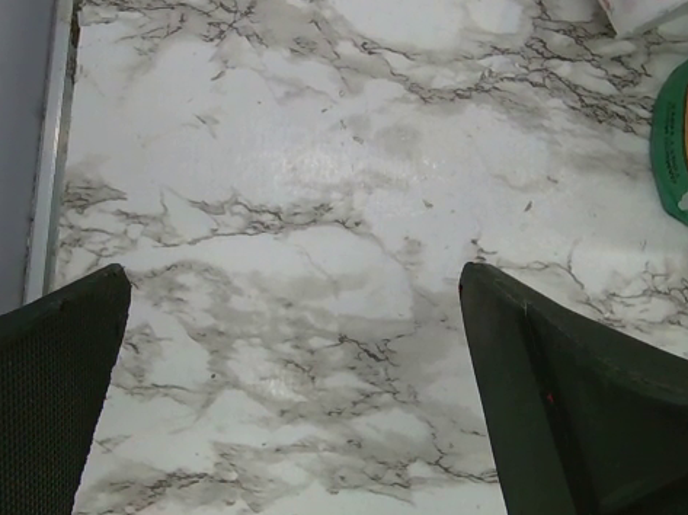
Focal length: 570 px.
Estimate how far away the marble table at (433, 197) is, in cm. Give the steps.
Physical span ~ 34.1 cm
Opposite edges: (64, 197), (656, 197)
Span in the image = 656 - 64 = 592 px
Depth = focal length * physical span / span in the image = 570 * 34.1 / 592 = 32.8 cm
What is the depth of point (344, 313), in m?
0.325
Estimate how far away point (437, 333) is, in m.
0.319
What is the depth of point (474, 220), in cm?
32.0
